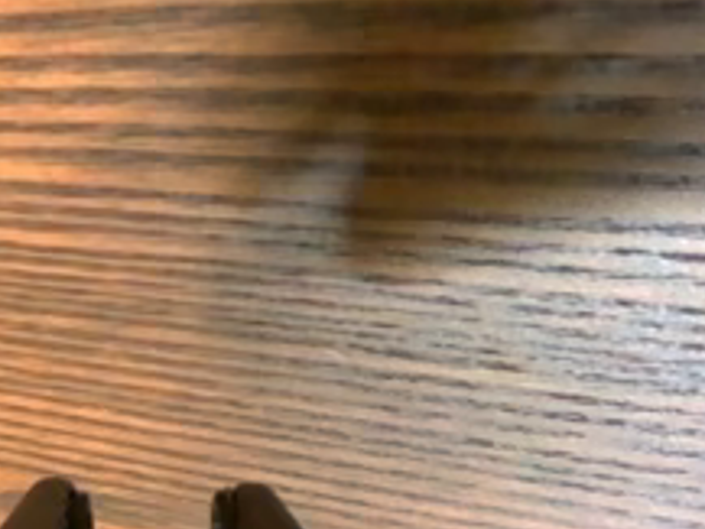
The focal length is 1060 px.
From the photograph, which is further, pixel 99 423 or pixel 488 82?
pixel 99 423

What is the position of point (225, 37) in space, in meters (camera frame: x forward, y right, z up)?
(0.094, -0.012, 0.021)

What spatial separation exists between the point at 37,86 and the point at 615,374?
2.49 inches

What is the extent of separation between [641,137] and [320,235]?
3.2cm

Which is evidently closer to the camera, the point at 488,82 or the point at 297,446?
the point at 488,82

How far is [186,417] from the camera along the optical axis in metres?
0.13

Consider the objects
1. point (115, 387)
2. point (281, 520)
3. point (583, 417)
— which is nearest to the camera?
point (281, 520)

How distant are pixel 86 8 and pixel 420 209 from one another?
0.04m

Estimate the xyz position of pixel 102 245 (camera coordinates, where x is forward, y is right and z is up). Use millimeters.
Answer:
(116, -28, 2)

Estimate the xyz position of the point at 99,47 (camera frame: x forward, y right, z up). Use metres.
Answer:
(0.098, -0.024, 0.021)

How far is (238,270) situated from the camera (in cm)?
11.3

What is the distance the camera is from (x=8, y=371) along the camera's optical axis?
138 mm

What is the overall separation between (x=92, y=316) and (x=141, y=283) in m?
0.01

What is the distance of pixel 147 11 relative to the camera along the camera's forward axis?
9.4 centimetres

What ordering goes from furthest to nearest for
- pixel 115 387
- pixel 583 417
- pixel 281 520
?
pixel 115 387, pixel 583 417, pixel 281 520

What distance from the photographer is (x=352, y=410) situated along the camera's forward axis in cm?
12.2

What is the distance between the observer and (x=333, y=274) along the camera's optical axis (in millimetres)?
109

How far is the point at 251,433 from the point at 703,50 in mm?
71

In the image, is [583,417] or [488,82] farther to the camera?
[583,417]

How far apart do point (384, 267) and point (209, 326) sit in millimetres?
24

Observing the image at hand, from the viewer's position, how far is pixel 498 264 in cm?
10.3

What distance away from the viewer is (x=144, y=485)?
145 mm

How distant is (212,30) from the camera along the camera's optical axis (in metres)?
0.09
